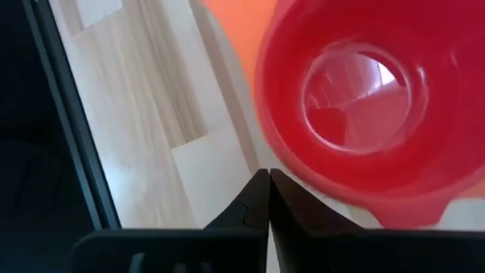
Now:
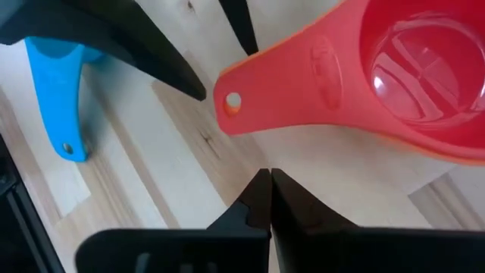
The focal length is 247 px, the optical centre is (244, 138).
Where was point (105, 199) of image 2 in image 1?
[139, 11]
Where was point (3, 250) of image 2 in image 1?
[10, 54]
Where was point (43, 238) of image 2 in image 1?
[58, 47]
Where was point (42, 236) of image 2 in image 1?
[57, 45]
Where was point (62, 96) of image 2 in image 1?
out of view
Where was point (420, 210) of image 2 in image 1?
out of view
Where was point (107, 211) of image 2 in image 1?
[138, 24]
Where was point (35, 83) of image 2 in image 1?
out of view
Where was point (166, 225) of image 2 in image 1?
[205, 48]
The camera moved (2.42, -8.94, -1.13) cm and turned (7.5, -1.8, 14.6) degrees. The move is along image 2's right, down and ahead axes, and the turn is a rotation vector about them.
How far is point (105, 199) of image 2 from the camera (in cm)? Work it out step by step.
Match in image 1: (139, 11)
Lens distortion: small
With the camera's turn undone = (139, 11) rotated by (-7.5, 1.8, -14.6) degrees = (130, 78)
Shift in y = 78 - 199 = -121 px
Pixels from centre = 78 - 138 = -60 px
Depth = (focal length · move down - pixels from centre · move ahead) / shift = (247 · (-8.94) - (-60) · (-1.13)) / (-121) = (-2208.18 - 67.8) / (-121) = -2275.98 / (-121) = 18.8 cm
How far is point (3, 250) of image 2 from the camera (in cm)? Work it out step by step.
Match in image 1: (10, 54)
Lens distortion: small
With the camera's turn undone = (10, 54) rotated by (-7.5, 1.8, -14.6) degrees = (20, 147)
Shift in y = 147 - 250 = -103 px
Pixels from centre = 147 - 138 = 9 px
Depth = (focal length · move down - pixels from centre · move ahead) / shift = (247 · (-8.94) - 9 · (-1.13)) / (-103) = (-2208.18 - (-10.17)) / (-103) = -2198.01 / (-103) = 21.3 cm
